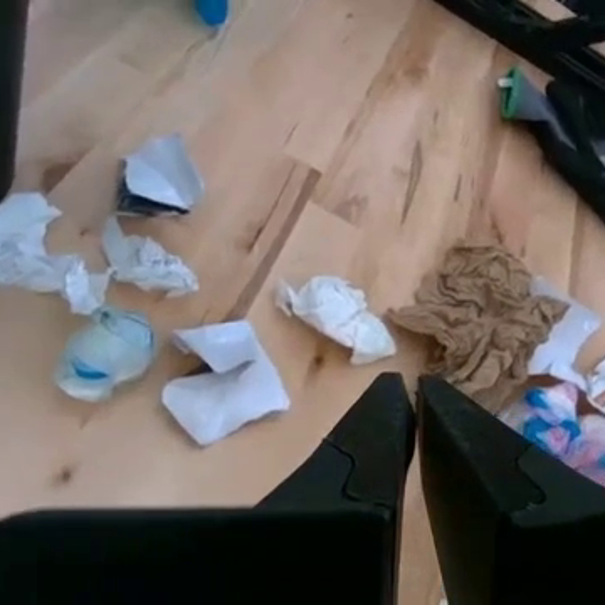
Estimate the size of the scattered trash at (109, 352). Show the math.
True span ≈ 4.7 cm
Endpoints: (71, 394), (143, 316)
Span in the image = √((143 - 71)² + (394 - 316)²) = 106 px
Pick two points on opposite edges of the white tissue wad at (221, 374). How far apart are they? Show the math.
True span ≈ 5.9 cm
Endpoints: (164, 401), (266, 354)
Span in the image = √((266 - 164)² + (401 - 354)²) = 112 px
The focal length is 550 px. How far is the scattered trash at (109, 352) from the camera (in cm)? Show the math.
Distance = focal length · true span / span in the image = 550 · 4.7 / 106 = 24.4 cm
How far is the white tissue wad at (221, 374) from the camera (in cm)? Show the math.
Distance = focal length · true span / span in the image = 550 · 5.9 / 112 = 29.0 cm
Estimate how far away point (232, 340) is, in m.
0.291
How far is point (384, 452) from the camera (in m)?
0.072
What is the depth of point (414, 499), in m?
0.313
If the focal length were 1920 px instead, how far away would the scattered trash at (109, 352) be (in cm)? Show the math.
Distance = focal length · true span / span in the image = 1920 · 4.7 / 106 = 85.1 cm
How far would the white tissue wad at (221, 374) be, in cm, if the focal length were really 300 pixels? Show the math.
Distance = focal length · true span / span in the image = 300 · 5.9 / 112 = 15.8 cm
